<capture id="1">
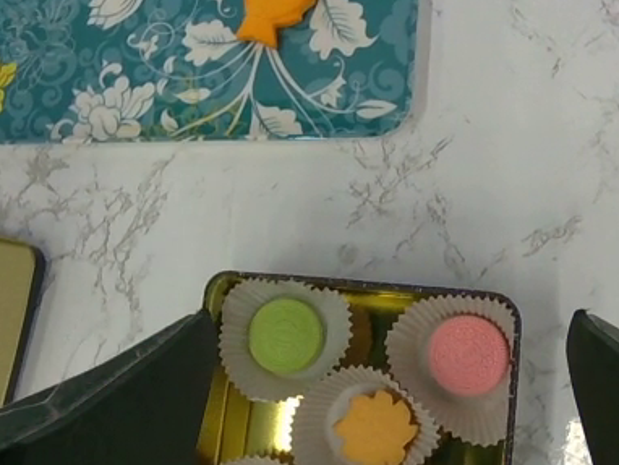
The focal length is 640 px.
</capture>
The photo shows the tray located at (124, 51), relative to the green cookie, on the left.
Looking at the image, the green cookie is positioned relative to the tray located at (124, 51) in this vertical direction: down.
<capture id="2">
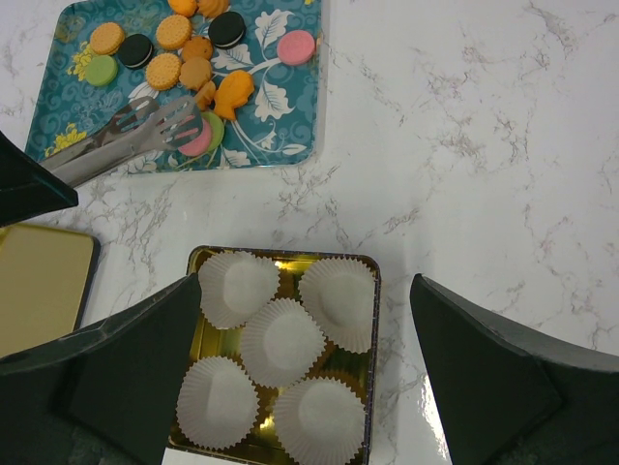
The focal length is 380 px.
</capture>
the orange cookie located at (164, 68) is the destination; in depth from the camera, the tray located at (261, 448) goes farther
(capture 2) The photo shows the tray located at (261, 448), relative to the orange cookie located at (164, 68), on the right.
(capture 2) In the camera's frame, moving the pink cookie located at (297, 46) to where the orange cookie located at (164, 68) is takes 16 cm to the left, 1 cm down and 3 cm forward.
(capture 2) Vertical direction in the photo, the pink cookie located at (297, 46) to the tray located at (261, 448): down.
